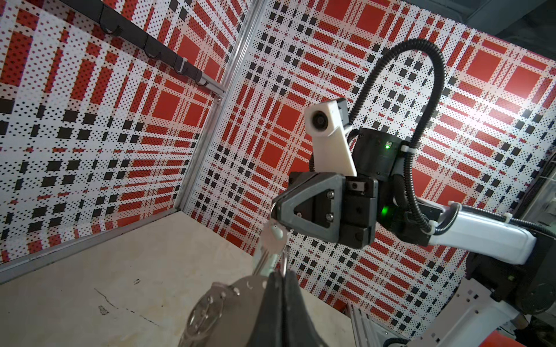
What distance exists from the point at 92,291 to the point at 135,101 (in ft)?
1.249

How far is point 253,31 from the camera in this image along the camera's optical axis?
0.687 m

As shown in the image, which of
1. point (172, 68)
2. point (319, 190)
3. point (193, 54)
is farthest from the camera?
point (193, 54)

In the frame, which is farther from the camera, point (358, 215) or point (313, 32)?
point (313, 32)

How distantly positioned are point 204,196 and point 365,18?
824 mm

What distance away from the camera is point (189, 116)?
63.9 centimetres

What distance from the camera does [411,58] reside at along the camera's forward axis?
61.8cm

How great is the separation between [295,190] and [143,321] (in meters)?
0.421

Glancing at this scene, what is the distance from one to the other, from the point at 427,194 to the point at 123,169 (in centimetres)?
91.1

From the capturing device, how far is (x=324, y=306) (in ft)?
2.123

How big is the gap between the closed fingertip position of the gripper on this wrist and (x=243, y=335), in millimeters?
33

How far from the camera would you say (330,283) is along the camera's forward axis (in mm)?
725

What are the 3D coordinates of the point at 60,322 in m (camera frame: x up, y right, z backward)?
(-0.230, -0.361, -0.319)

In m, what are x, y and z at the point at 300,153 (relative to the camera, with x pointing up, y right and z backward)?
(0.060, 0.066, -0.707)

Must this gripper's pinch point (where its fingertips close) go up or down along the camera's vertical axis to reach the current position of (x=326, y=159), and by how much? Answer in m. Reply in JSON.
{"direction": "up", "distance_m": 0.065}

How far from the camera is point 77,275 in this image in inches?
15.38

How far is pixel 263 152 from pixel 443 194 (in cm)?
61.6

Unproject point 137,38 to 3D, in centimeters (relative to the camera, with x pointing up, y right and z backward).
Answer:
(22.8, -26.5, -35.7)

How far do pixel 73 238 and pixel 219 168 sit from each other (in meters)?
0.425

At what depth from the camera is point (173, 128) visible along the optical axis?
0.602 meters

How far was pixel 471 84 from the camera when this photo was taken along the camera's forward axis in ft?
1.953

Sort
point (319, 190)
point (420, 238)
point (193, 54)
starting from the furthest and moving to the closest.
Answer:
1. point (193, 54)
2. point (420, 238)
3. point (319, 190)

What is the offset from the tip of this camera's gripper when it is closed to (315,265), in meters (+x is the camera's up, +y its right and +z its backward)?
(-0.277, 0.124, -0.636)

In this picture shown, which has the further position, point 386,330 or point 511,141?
point 386,330

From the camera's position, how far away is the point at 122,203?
56.4 centimetres

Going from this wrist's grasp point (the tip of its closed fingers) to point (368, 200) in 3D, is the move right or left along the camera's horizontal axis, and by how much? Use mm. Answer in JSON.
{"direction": "right", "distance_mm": 86}

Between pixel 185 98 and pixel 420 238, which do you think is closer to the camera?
pixel 420 238
